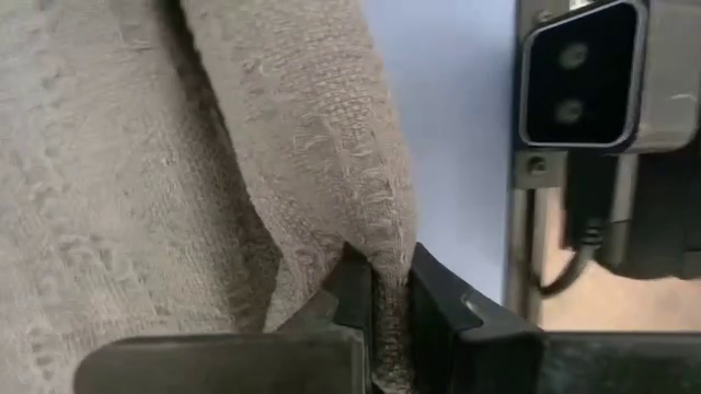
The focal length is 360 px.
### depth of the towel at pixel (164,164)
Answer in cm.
11.0 cm

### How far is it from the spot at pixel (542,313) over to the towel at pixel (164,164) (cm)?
16.5 cm

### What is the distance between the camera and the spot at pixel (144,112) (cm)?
10.7 cm

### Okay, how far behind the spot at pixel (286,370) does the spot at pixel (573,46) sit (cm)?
7.7 cm

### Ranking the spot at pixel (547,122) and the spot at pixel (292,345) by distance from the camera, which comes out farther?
the spot at pixel (547,122)

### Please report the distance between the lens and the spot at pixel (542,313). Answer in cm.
15.9 cm

